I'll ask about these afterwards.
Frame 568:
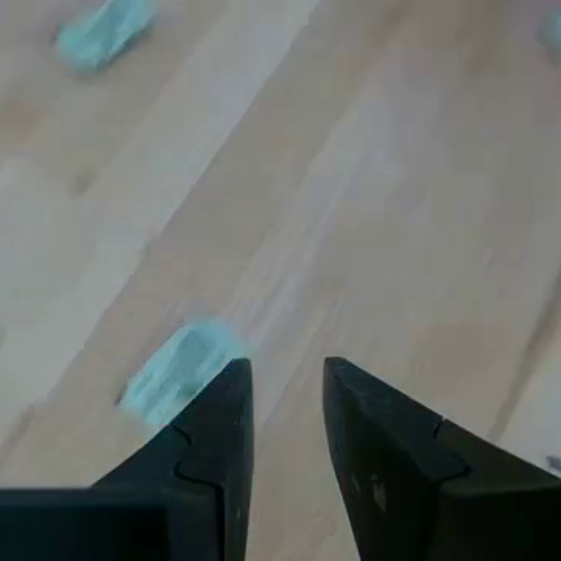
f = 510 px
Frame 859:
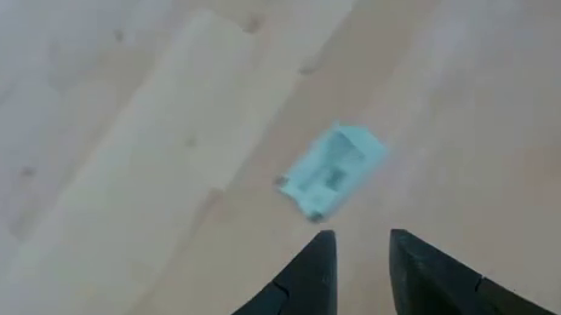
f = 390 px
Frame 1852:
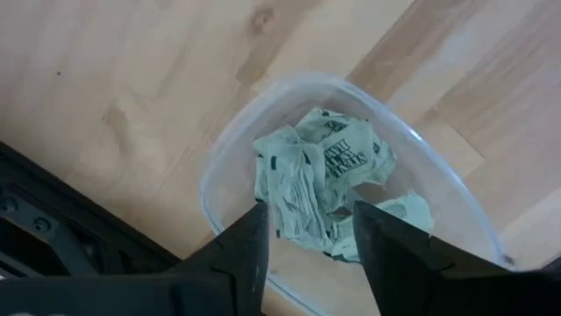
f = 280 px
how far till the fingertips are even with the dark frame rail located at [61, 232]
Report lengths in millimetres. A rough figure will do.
44
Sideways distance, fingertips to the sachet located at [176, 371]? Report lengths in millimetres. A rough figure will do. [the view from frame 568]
left 39
